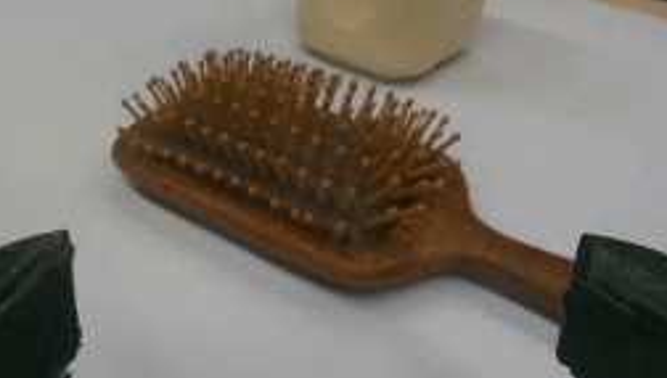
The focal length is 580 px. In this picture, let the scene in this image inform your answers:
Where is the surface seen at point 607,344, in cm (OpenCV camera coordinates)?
(3.7, 2.2, 8.3)

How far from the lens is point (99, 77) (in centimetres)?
29.0

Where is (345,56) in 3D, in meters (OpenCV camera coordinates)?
(0.005, -0.068, 0.307)

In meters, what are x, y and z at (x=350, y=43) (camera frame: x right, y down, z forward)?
(0.007, -0.073, 0.300)

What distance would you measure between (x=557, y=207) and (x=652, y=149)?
7.2 centimetres

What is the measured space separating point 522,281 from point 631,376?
4.28 inches

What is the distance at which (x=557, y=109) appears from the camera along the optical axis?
29.9 cm

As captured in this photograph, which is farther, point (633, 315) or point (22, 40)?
point (22, 40)

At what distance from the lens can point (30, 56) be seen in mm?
303

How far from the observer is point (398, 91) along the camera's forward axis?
0.987 feet

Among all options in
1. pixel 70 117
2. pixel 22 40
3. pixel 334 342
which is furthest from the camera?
pixel 22 40

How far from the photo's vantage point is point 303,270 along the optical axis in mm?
196

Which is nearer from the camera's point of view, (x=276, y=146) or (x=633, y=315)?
(x=633, y=315)

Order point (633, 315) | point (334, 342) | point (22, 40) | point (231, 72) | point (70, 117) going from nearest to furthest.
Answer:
1. point (633, 315)
2. point (334, 342)
3. point (231, 72)
4. point (70, 117)
5. point (22, 40)

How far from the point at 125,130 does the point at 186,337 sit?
0.092 m

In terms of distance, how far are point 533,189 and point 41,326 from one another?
0.210 meters

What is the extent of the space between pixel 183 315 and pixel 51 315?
100 millimetres

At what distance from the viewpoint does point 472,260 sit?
0.191 metres

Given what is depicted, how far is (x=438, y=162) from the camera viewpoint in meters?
0.211

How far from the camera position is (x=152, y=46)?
1.060 ft

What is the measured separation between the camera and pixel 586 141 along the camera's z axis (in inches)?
10.91
